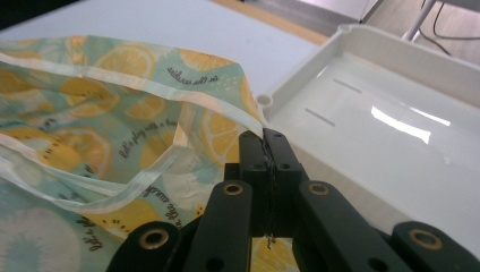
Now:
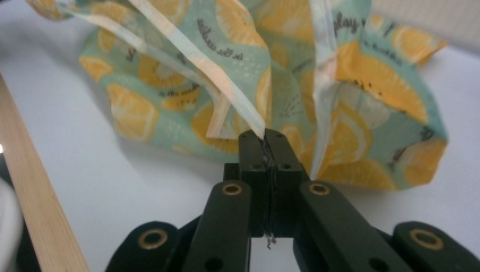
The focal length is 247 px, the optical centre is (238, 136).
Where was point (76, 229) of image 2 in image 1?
out of view
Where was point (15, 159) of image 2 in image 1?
out of view
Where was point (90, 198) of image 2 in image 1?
out of view
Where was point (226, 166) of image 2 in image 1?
on the gripper
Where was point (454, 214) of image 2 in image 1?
out of view
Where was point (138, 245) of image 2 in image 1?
on the gripper
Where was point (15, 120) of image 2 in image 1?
out of view
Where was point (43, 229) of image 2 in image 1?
out of view
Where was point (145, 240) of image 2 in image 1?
on the gripper
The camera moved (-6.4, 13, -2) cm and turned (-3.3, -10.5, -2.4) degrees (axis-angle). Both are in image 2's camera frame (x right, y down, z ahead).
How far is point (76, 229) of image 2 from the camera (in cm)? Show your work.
Match in image 1: out of view, so can't triangulate
Depth by eye ≈ 16.4 cm
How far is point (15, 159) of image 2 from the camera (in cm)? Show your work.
Match in image 1: out of view, so can't triangulate
Depth by eye ≈ 20.2 cm
